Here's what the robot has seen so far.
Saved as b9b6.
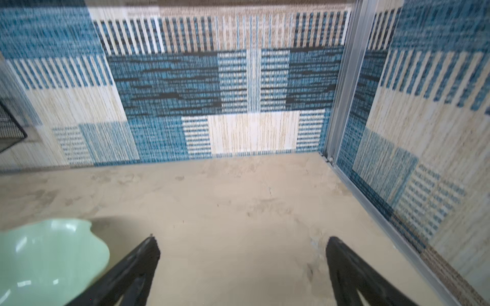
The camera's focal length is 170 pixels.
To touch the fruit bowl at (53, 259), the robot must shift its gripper 25.3 centimeters left, 14.0 centimeters down and 8.6 centimeters forward.
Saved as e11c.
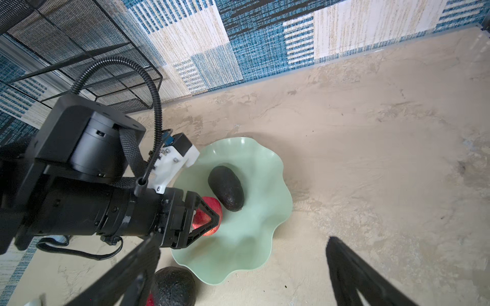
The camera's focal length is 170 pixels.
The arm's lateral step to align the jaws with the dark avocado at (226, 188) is 2.5 centimeters left.
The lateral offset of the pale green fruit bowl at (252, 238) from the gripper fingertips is 2.0 centimeters right.
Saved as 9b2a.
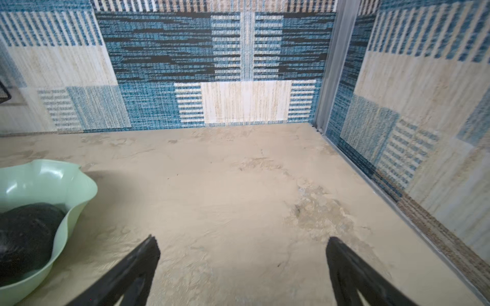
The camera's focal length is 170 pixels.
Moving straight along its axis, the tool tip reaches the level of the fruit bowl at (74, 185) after 12.7 centimeters.
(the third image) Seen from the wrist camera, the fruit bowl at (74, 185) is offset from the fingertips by 22.3 centimeters left.
